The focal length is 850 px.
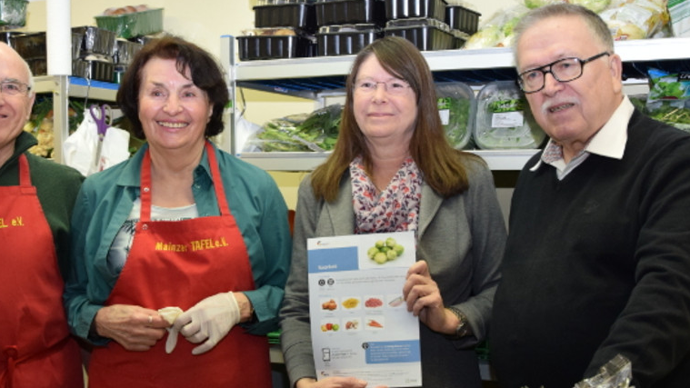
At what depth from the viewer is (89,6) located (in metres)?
4.72

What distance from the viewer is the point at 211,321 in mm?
2253

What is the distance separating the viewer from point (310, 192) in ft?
8.08

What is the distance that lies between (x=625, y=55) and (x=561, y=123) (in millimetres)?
835

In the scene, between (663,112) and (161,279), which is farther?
(663,112)

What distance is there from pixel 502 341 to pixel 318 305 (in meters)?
0.48

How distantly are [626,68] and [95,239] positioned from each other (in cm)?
207

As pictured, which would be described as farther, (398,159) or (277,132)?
(277,132)

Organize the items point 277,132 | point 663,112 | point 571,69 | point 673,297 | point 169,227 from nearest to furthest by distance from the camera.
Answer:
point 673,297
point 571,69
point 169,227
point 663,112
point 277,132

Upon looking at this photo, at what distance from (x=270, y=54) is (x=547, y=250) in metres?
1.65

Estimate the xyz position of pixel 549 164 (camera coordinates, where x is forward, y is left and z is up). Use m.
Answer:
(2.20, -0.52, 0.07)

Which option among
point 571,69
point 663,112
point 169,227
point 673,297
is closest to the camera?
point 673,297

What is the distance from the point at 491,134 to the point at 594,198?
1087 millimetres

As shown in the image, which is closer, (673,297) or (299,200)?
(673,297)

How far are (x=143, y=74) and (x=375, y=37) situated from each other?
3.50ft

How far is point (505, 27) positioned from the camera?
10.2ft

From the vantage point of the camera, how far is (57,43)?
3152mm

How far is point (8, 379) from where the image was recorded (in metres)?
2.36

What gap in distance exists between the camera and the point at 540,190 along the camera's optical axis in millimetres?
2190

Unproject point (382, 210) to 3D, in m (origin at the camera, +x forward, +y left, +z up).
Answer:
(2.35, -0.10, -0.05)

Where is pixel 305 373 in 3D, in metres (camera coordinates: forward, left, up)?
(2.26, 0.11, -0.48)

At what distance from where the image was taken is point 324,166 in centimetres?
250

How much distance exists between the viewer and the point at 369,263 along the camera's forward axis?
2.20 m
